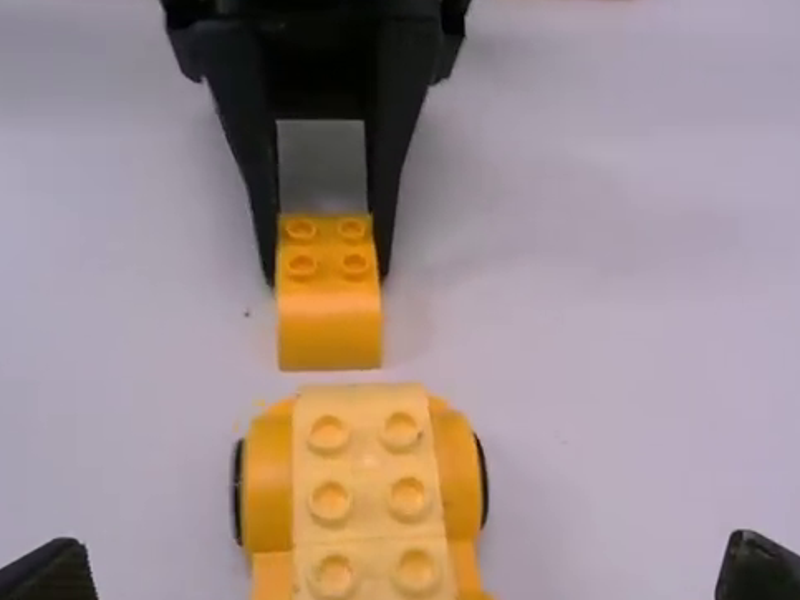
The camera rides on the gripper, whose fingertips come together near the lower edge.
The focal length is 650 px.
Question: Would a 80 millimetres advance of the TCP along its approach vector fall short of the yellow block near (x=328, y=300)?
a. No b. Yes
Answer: b. Yes

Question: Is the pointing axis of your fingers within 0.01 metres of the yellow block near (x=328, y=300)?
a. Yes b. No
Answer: b. No

